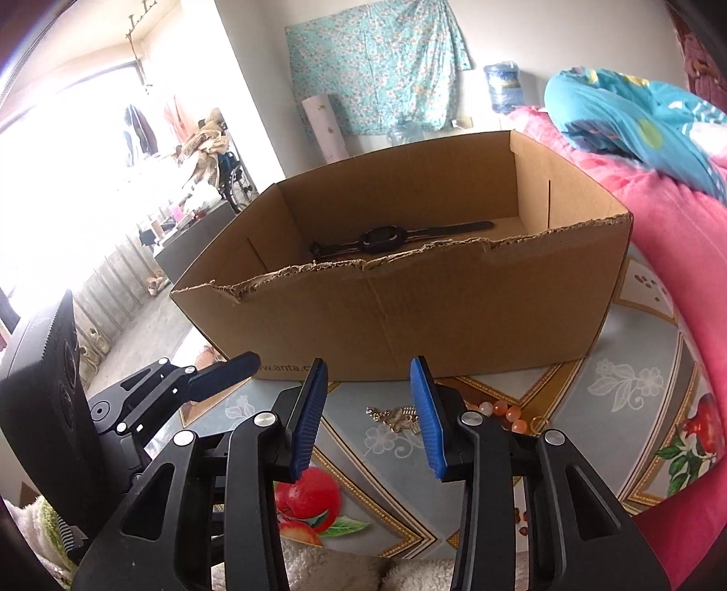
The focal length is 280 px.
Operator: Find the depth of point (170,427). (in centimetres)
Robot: 21.3
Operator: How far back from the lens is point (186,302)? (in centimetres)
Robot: 17.1
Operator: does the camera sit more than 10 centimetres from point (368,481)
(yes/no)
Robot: Yes
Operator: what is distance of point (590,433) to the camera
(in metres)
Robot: 0.113
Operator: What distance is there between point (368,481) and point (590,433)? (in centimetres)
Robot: 14.0
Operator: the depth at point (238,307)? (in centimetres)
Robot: 16.1
